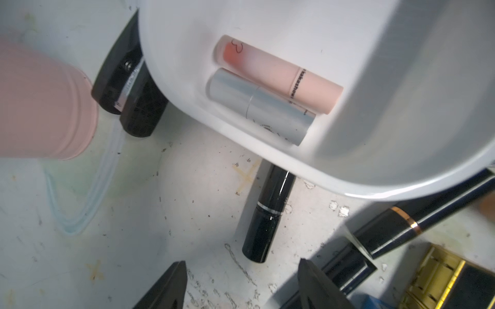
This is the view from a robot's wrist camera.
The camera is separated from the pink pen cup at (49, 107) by 13 centimeters.
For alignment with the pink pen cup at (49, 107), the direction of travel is left.
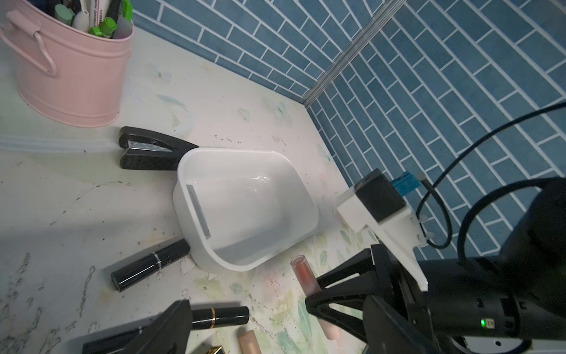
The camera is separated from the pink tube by 21 centimeters.
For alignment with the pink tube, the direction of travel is right.
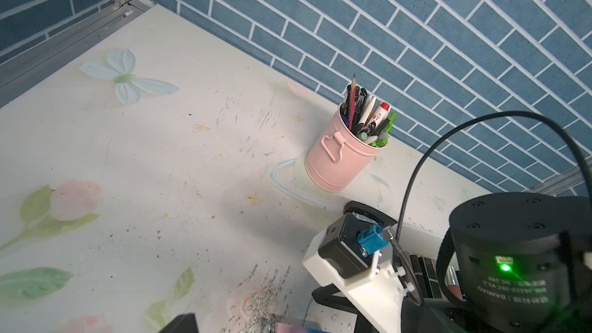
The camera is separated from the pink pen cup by 36 centimeters.
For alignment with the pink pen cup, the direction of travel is right.
